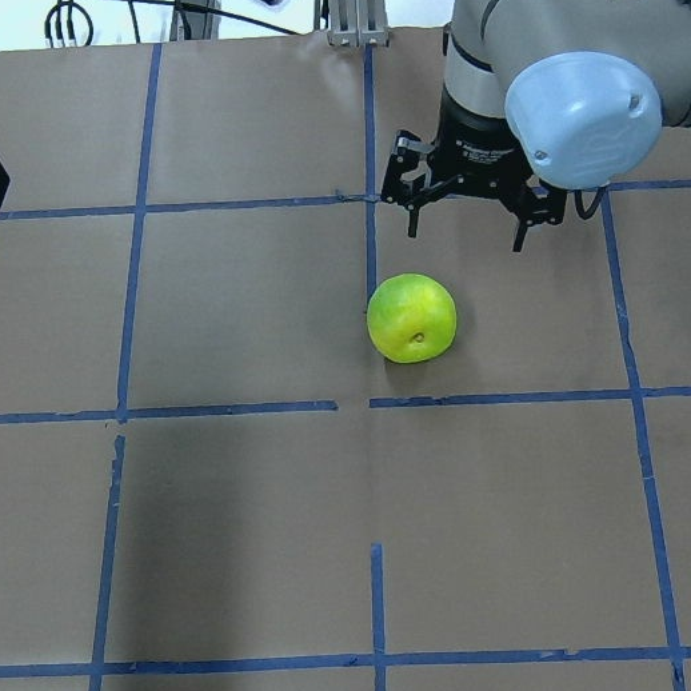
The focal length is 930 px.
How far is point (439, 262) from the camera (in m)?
0.94
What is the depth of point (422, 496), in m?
0.84
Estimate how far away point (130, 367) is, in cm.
91.4
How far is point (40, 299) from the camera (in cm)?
95.4
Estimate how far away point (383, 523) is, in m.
0.83
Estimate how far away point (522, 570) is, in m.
0.81
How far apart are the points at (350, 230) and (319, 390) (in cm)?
18.4
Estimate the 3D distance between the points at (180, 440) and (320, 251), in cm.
24.4
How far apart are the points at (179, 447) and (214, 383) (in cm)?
7.3
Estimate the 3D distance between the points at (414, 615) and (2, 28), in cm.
94.9
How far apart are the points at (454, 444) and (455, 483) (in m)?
0.04
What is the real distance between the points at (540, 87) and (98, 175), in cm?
64.4
